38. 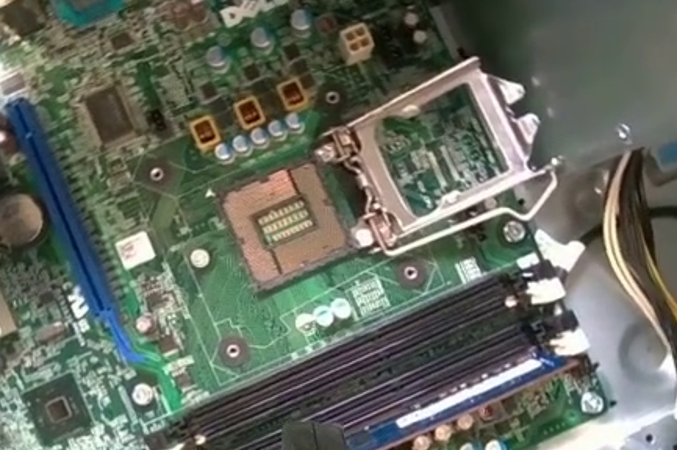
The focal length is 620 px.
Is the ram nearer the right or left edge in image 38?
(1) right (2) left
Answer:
1
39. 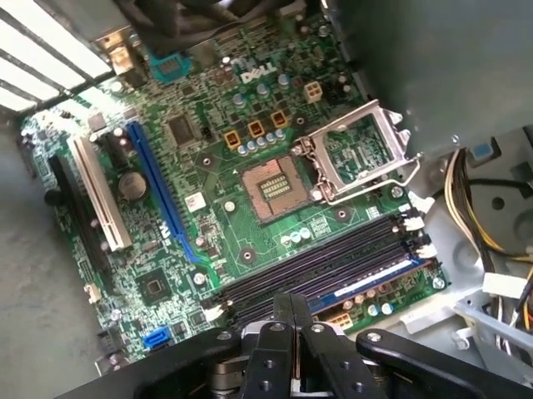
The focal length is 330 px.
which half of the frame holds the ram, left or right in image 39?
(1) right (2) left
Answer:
1
